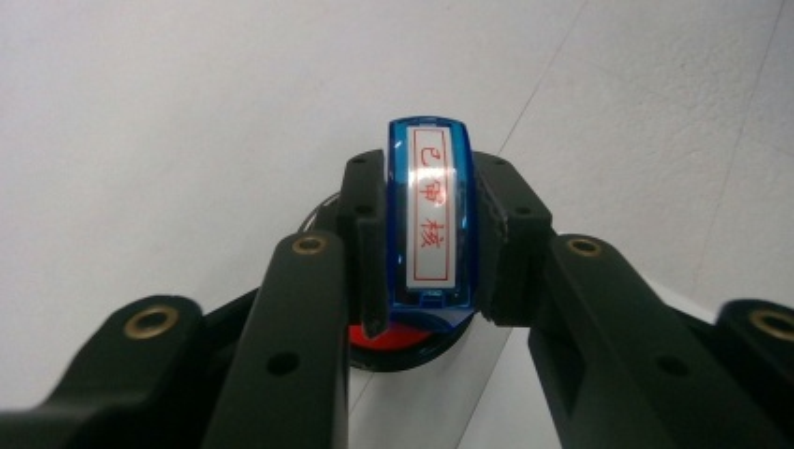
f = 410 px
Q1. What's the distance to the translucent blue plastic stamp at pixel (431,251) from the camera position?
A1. 9.9 centimetres

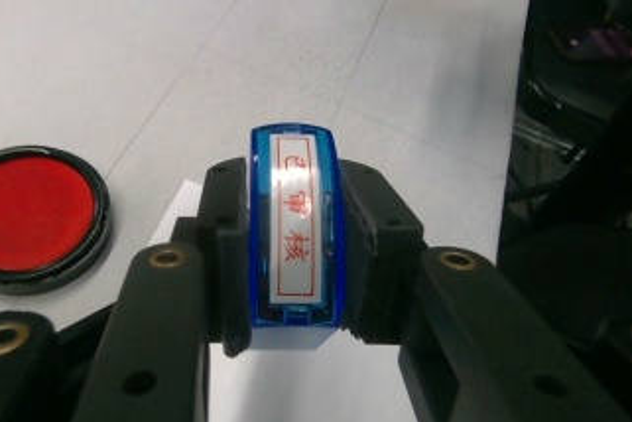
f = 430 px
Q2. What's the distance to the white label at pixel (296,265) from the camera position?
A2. 9.7 centimetres

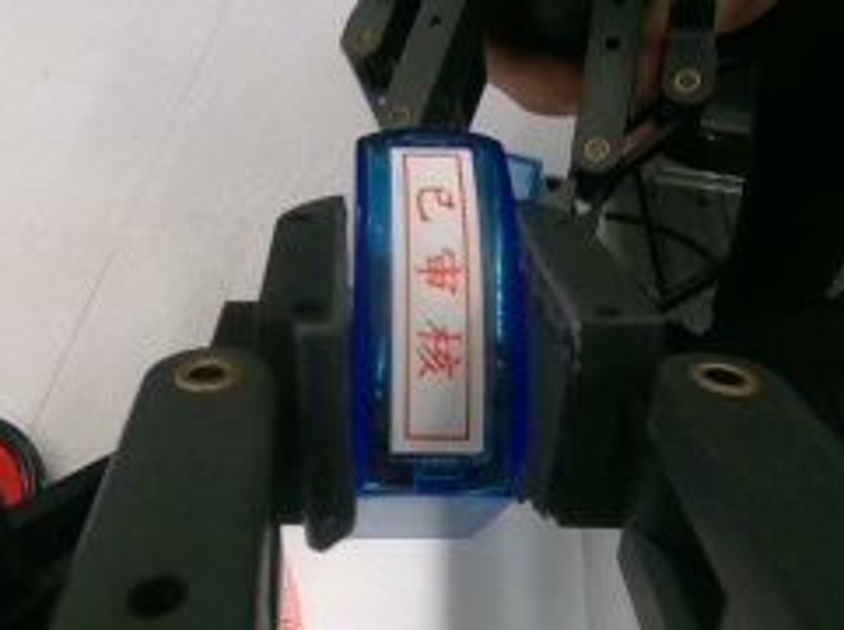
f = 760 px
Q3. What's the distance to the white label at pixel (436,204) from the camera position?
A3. 10.7 centimetres

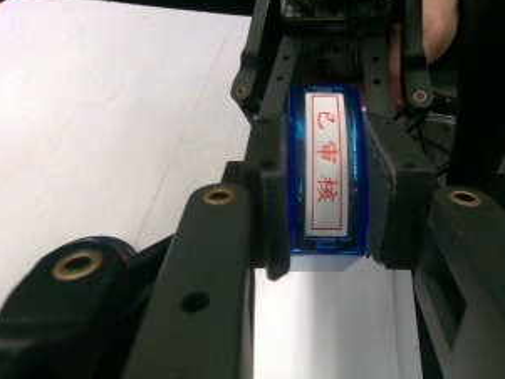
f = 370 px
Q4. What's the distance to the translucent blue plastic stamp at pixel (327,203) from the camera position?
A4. 10.9 centimetres

